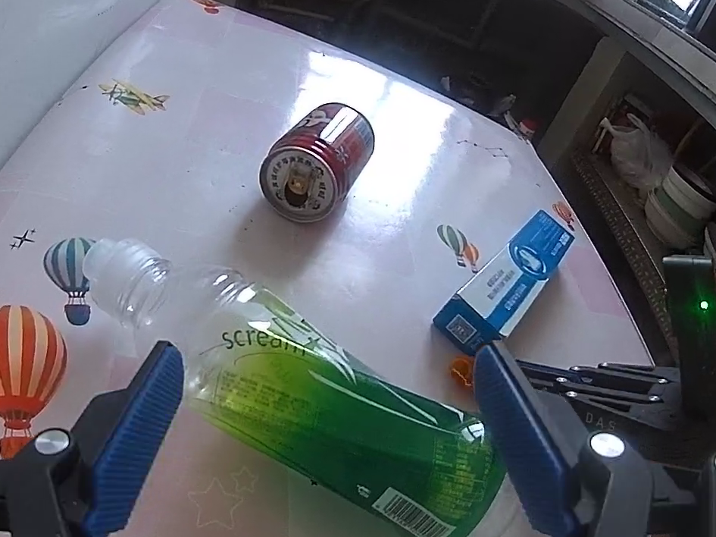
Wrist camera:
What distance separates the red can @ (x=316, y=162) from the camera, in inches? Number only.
12.2

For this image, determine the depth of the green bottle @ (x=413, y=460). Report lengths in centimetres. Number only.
16.9

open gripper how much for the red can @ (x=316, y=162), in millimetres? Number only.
58

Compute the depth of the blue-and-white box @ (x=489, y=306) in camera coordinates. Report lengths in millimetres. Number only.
294

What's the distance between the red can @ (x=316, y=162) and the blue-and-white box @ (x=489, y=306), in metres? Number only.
0.150

